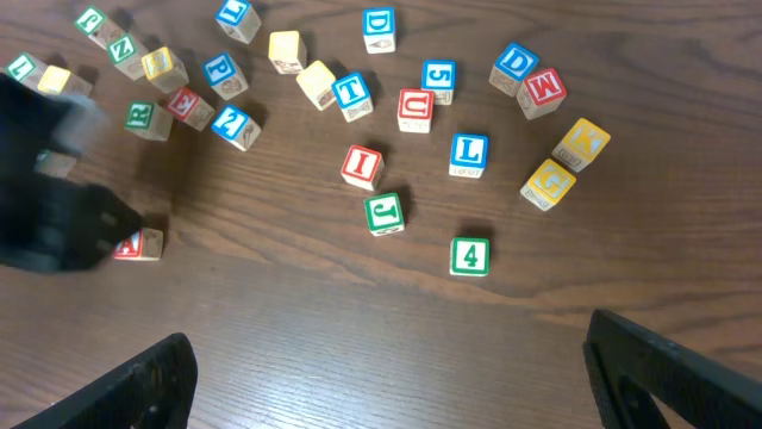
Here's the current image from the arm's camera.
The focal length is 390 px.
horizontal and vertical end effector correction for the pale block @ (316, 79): Left by 0.061 m, then up by 0.034 m
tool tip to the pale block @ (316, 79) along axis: 0.320 m
